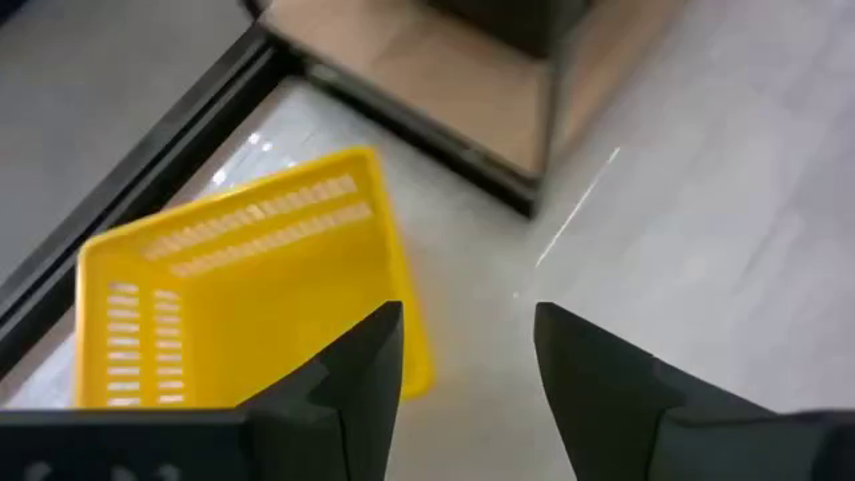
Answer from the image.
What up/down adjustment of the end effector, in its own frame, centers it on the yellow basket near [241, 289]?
down 1.9 inches

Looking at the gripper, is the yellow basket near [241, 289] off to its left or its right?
left

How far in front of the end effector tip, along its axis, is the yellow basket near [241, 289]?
4.7 inches

